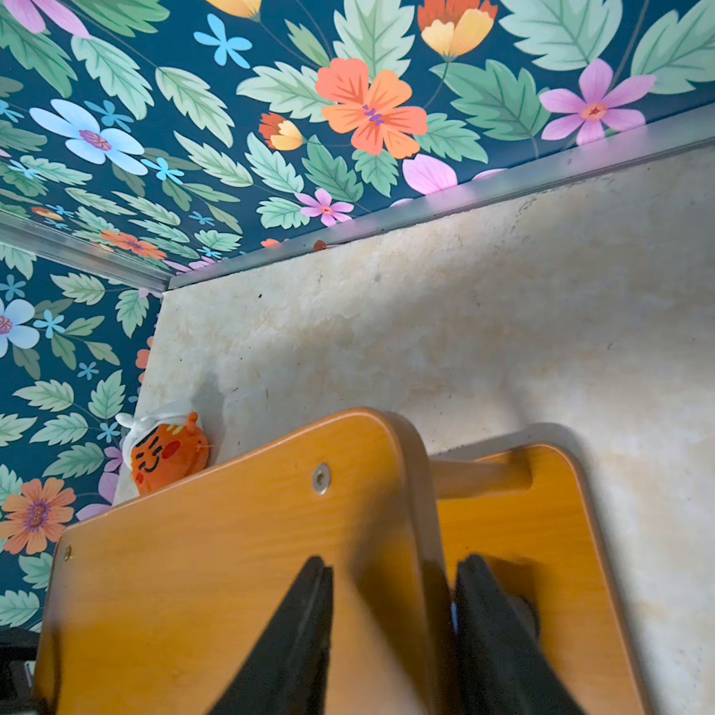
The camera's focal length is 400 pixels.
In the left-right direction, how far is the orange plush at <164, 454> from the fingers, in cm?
left: 23.0
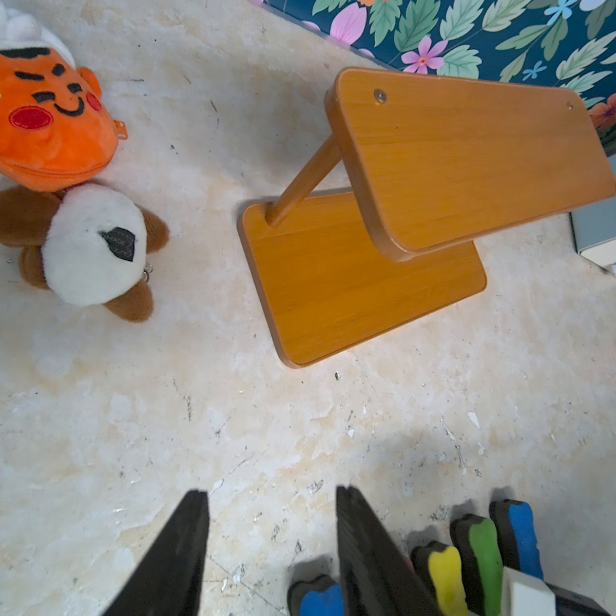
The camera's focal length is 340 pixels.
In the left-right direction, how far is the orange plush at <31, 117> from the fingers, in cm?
left: 13.4
